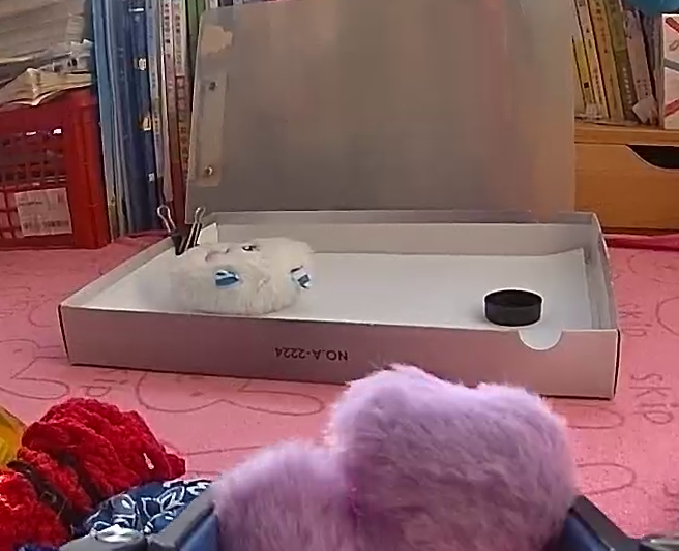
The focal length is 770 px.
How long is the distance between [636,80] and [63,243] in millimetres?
542

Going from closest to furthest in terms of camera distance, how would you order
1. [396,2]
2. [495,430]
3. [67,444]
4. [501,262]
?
[495,430], [67,444], [501,262], [396,2]

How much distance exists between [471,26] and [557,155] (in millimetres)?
126

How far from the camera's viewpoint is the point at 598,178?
1.954 ft

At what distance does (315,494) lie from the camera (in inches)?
4.44

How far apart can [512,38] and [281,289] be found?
279mm

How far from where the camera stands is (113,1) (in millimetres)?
640

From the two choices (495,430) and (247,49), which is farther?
(247,49)

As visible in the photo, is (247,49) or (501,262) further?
(247,49)

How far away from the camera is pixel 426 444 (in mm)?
113

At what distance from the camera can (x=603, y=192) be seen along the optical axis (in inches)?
23.47

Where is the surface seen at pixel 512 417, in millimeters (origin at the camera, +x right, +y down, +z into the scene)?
(27, 22, 117)

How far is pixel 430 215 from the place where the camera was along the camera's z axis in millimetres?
574

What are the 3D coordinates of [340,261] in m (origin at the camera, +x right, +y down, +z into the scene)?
(0.000, -0.011, 0.573)

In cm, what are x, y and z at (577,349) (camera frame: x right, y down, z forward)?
(10.9, 3.4, 34.3)

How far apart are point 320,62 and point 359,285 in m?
0.217

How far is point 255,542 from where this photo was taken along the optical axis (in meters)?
0.110

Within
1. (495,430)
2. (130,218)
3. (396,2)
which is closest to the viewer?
(495,430)

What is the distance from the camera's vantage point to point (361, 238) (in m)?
0.588

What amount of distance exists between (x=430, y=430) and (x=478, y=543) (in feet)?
0.061

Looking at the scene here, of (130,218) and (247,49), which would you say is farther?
(130,218)

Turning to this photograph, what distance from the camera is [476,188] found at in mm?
591
